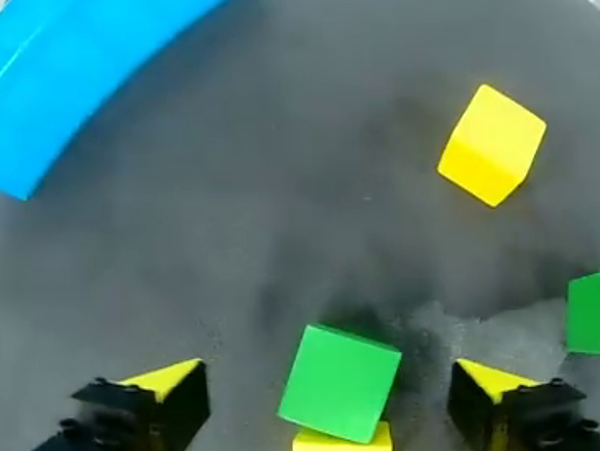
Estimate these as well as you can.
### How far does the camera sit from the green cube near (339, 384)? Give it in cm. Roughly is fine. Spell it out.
nine centimetres

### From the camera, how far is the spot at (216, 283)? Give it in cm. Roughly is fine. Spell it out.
thirteen centimetres

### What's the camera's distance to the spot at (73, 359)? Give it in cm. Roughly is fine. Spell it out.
fourteen centimetres

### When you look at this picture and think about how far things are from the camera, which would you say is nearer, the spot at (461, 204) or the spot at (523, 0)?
the spot at (461, 204)

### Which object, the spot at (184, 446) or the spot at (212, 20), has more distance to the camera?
the spot at (212, 20)

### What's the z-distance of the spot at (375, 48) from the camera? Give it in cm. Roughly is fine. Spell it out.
fifteen centimetres

